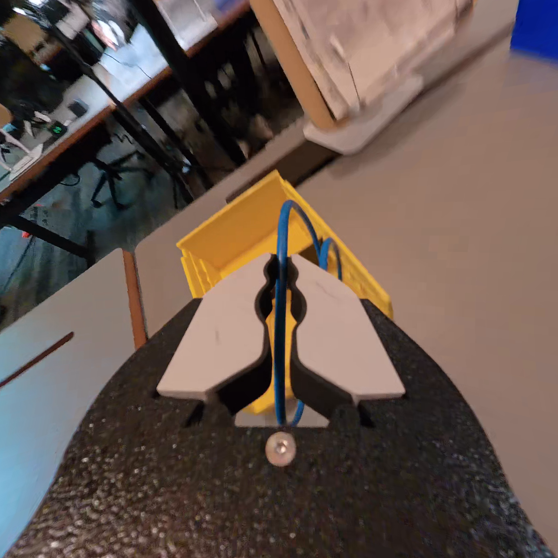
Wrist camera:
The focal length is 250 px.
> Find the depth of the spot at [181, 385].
6.5 cm
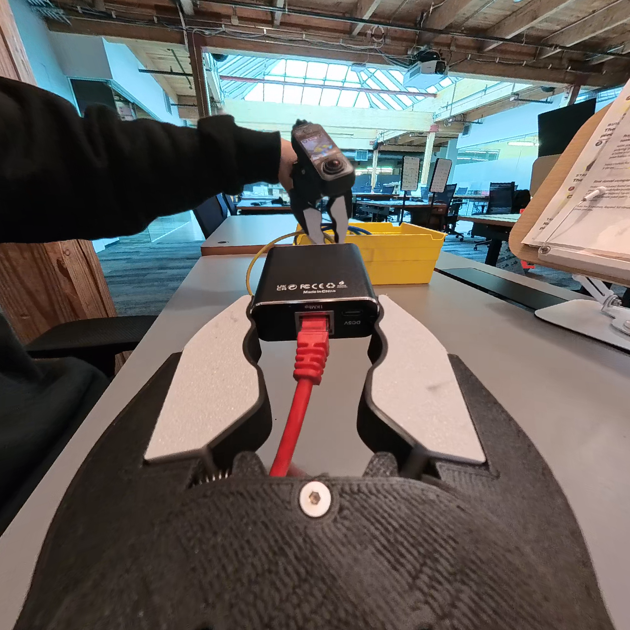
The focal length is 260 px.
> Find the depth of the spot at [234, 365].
8.5 cm
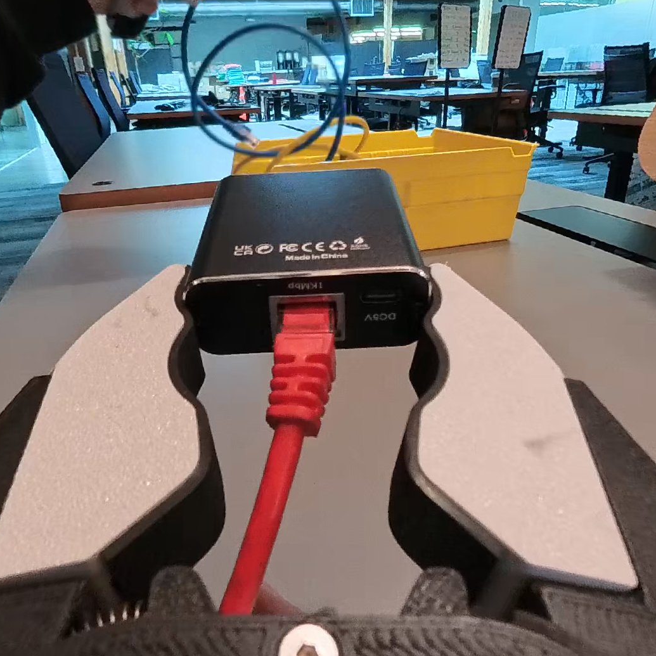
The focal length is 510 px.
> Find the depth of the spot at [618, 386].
31.1 cm
